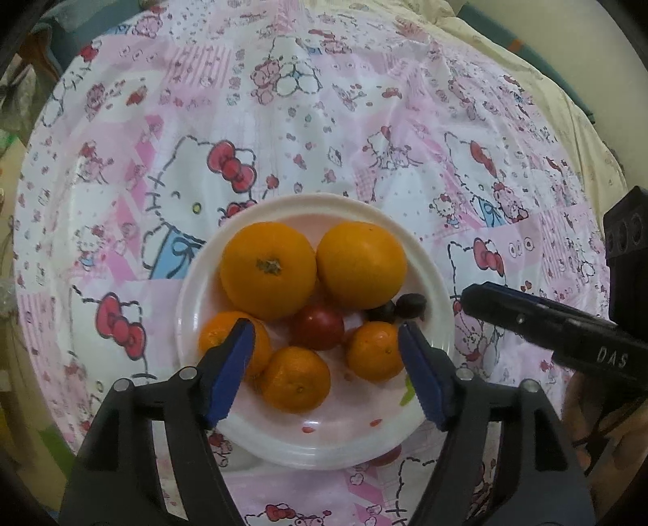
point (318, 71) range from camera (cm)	23.2
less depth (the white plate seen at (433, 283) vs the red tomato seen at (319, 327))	red tomato
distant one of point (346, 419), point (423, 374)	point (346, 419)
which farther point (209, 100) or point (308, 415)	point (209, 100)
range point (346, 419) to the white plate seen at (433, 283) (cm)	12.5
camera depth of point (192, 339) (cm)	13.4
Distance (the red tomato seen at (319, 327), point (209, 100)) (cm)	25.0
